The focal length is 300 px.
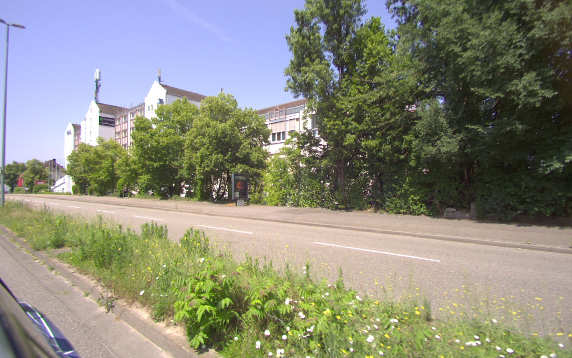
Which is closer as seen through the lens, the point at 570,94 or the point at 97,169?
the point at 570,94

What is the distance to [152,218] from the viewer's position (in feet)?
49.5

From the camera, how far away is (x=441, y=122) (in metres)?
12.5

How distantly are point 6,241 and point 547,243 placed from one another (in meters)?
14.6

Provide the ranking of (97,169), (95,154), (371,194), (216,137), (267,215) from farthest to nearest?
(97,169), (95,154), (216,137), (371,194), (267,215)

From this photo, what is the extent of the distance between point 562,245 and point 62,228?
13.0 metres

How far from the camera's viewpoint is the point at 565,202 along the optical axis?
10.6 metres

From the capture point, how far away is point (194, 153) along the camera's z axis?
25.8 m

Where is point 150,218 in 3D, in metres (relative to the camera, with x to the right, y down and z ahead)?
(-6.62, 1.99, 15.07)

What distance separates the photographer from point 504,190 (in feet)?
38.9

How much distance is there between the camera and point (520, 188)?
1160cm

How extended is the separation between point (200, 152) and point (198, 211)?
555 centimetres

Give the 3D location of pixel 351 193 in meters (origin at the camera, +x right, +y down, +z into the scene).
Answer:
(4.02, 0.88, 17.15)

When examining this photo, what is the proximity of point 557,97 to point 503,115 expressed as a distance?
2332mm

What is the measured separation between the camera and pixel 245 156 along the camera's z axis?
77.6ft

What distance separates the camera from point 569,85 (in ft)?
33.0

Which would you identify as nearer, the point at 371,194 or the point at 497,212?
the point at 497,212

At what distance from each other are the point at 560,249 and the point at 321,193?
11.7 meters

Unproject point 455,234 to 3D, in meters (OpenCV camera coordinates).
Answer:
(5.51, 1.75, 9.44)

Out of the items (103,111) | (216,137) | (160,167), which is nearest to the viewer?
(216,137)

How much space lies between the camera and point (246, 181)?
22.2m

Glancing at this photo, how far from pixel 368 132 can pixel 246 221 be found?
7.90 metres
